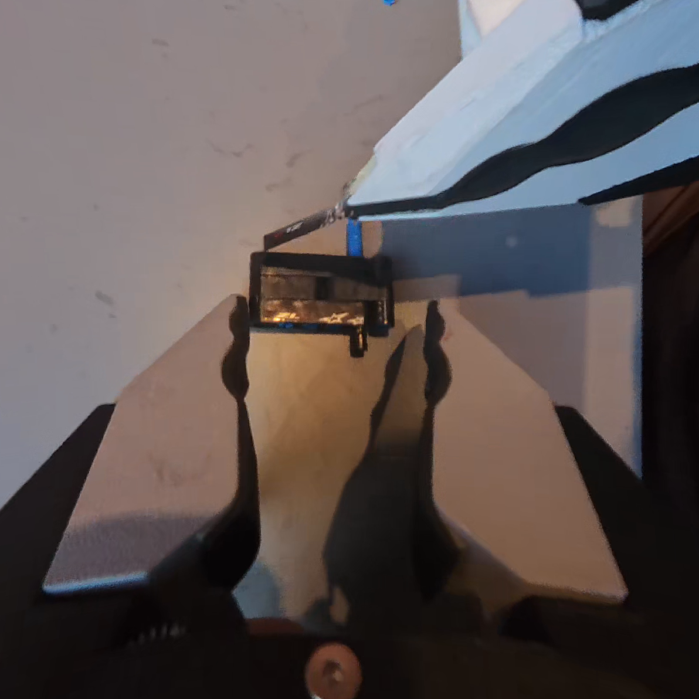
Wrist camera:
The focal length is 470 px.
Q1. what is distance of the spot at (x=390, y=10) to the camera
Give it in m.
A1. ~0.194 metres

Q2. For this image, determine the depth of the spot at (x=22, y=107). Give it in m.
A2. ~0.151 metres

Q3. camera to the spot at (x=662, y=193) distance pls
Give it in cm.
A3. ~30.6 centimetres

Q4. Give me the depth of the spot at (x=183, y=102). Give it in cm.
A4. ~16.4 centimetres

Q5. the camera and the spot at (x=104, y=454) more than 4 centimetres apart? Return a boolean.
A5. true

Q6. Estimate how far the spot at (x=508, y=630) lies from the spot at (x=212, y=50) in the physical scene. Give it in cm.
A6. ~19.6 centimetres

